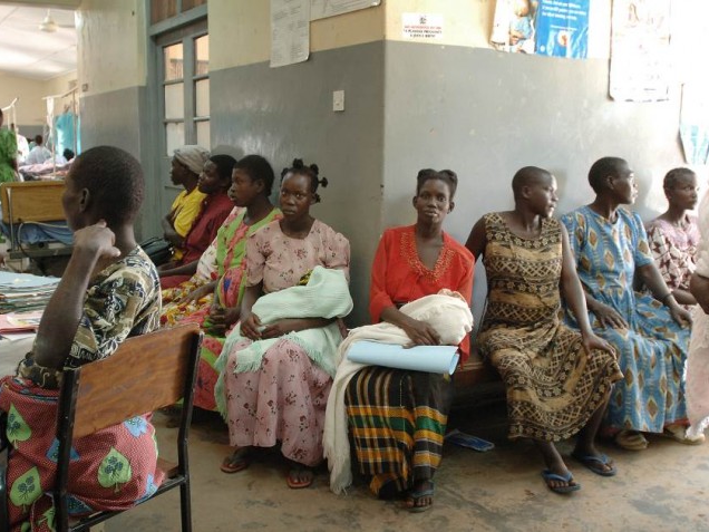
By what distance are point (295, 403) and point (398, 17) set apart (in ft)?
6.13

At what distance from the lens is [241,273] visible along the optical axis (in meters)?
3.82

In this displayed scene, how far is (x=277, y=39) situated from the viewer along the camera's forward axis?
14.1 feet

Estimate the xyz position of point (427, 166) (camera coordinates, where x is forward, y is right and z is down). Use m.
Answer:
(3.67, 0.36, -0.50)

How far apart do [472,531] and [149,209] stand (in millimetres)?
5239

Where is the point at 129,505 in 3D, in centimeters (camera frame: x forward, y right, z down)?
(195, -61, 65)

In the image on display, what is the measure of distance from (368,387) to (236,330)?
2.61 feet

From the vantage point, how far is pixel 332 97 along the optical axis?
3.88 metres

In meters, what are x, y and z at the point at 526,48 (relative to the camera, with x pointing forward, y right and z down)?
(3.86, 0.90, -1.14)

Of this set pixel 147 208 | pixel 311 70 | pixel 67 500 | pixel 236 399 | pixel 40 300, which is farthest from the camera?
pixel 147 208

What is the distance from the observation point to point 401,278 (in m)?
3.41

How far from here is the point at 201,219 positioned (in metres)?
4.79

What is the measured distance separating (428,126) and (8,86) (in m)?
22.8

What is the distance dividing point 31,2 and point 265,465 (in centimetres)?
738

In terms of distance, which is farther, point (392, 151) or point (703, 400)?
point (392, 151)

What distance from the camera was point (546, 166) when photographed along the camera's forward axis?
402 centimetres

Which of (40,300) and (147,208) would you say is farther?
(147,208)

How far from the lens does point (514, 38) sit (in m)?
3.81

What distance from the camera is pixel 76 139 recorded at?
10.5 meters

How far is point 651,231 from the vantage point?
4.17 metres

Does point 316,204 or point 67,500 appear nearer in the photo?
point 67,500

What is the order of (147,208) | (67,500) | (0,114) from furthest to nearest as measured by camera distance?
(0,114) → (147,208) → (67,500)

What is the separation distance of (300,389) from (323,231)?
0.85 m
